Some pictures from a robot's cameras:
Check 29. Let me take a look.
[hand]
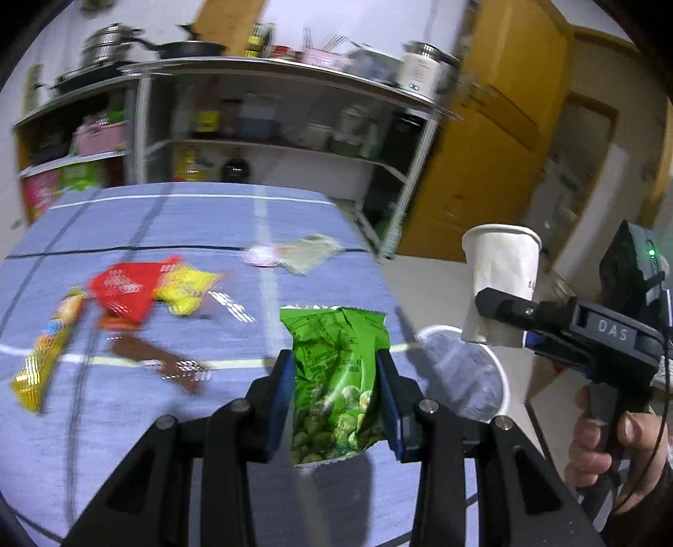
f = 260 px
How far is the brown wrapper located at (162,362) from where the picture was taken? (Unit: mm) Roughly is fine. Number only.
160
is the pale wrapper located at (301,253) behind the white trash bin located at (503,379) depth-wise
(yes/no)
no
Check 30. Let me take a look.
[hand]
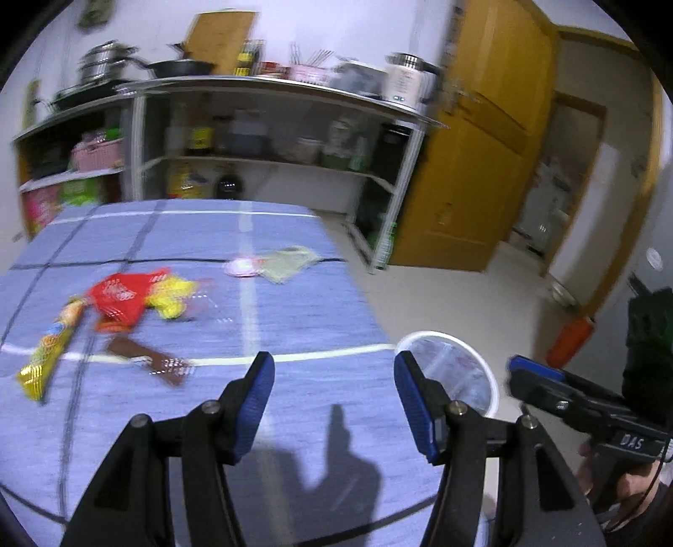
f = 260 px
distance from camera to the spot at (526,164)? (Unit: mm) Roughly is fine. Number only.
1073
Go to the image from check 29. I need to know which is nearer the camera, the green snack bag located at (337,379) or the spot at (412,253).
green snack bag located at (337,379)
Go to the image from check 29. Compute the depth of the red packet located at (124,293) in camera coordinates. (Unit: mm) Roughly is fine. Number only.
172
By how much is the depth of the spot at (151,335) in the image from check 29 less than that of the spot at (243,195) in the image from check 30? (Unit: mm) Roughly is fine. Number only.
1064
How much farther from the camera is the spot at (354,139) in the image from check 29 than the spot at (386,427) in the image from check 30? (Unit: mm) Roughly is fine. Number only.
822
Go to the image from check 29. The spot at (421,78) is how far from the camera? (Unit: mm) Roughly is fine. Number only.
621
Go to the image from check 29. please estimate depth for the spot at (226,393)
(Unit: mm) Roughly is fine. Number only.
162
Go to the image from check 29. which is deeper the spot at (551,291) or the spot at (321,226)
spot at (551,291)
